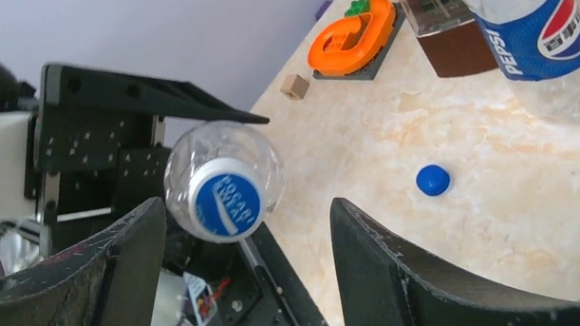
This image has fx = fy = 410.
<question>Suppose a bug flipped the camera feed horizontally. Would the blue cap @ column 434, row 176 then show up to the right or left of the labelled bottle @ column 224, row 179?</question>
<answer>Left</answer>
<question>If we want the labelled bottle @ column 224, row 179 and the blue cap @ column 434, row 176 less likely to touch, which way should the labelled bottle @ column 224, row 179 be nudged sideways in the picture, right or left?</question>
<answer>Left</answer>
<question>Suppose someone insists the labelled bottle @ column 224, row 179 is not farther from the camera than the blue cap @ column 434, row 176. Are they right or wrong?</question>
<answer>Right</answer>
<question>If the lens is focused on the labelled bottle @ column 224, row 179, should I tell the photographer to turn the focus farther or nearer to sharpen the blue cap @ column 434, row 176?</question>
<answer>Farther</answer>
